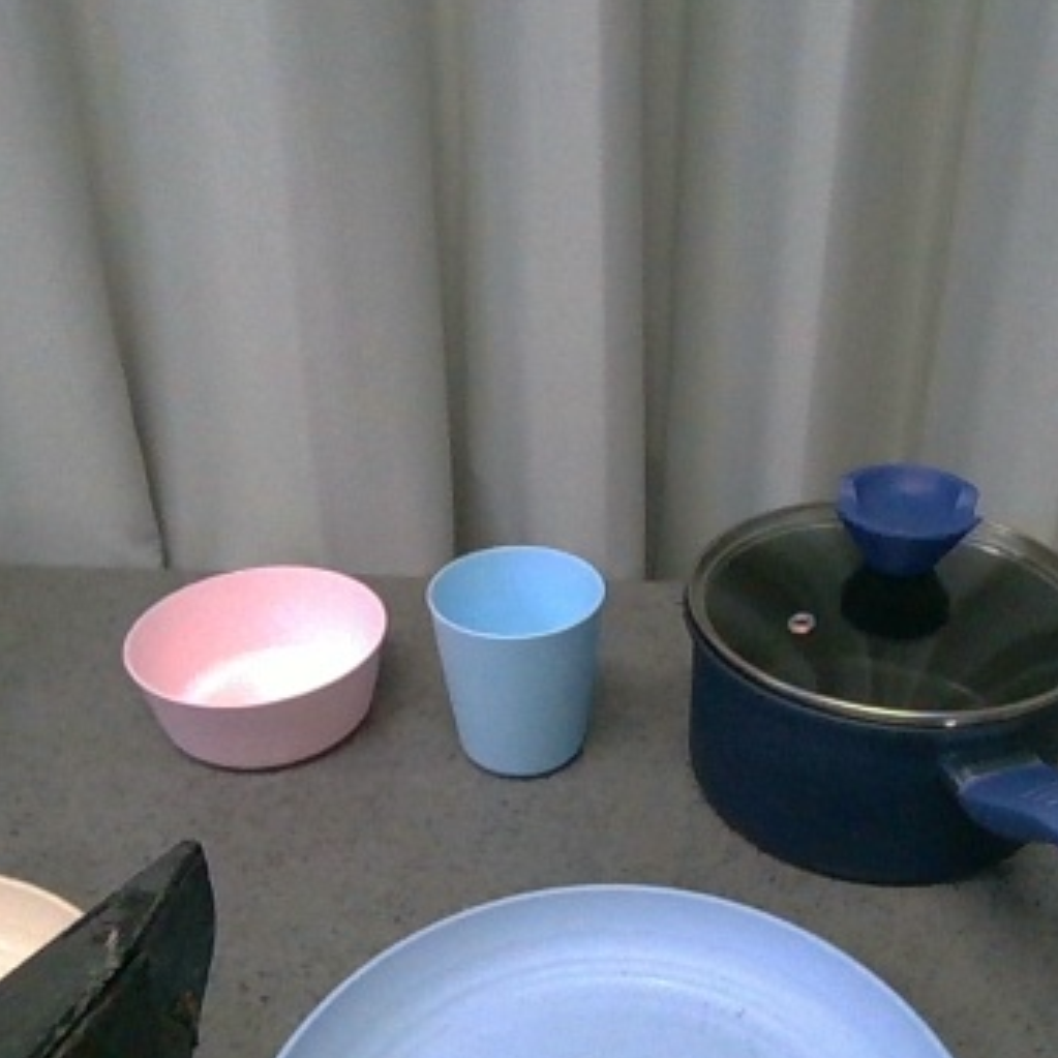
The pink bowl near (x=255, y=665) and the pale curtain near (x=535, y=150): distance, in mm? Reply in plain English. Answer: Straight-line distance, the pink bowl near (x=255, y=665) to the pale curtain near (x=535, y=150): 292 mm.
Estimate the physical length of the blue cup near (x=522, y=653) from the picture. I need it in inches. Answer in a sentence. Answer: Based on the photo, the length of the blue cup near (x=522, y=653) is estimated at 4.2 in.
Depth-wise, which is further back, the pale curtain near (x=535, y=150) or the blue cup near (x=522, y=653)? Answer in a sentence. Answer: Of the two, the pale curtain near (x=535, y=150) and the blue cup near (x=522, y=653), the farther is the pale curtain.
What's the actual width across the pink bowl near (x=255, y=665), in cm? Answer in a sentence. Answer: The true width of the pink bowl near (x=255, y=665) is 11.4 cm.
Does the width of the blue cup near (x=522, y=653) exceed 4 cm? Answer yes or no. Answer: yes
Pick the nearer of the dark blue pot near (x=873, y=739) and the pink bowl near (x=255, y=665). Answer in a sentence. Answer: The dark blue pot near (x=873, y=739) and the pink bowl near (x=255, y=665) differ in depth, and the closer of them is the dark blue pot.
